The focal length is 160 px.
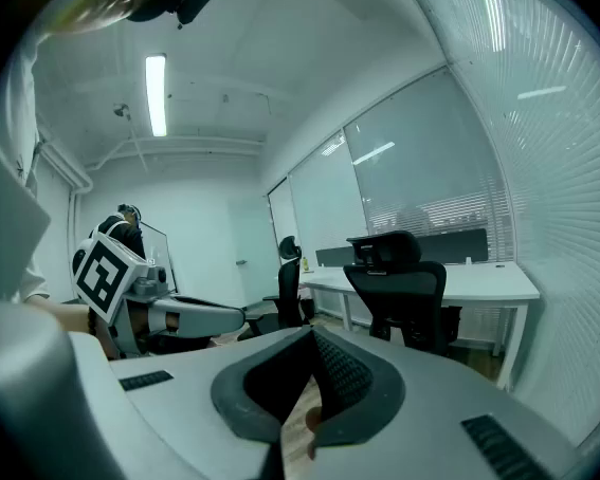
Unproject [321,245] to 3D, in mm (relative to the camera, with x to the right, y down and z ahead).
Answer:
(297, 82, 2224)

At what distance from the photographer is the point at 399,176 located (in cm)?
122.5

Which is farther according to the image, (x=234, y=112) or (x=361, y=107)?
(x=234, y=112)

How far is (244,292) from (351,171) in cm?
290.7

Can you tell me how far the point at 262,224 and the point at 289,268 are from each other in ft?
8.084

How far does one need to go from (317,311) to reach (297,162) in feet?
7.906

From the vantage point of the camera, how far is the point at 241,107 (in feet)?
7.398

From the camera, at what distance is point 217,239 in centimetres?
300.6

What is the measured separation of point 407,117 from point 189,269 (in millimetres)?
3798

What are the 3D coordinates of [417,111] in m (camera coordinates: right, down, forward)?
(0.982, -1.127, 0.951)

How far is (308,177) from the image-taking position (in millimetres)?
2249

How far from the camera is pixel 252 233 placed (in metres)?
3.352

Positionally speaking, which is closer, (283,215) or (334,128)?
(334,128)

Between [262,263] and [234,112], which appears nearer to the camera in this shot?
[234,112]

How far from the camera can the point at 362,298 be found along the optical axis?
87.1 centimetres

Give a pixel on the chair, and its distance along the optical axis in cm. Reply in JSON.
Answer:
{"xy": [400, 293], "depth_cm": 62.5}

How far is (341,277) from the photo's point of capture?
4.811ft

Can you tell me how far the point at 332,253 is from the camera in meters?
2.019
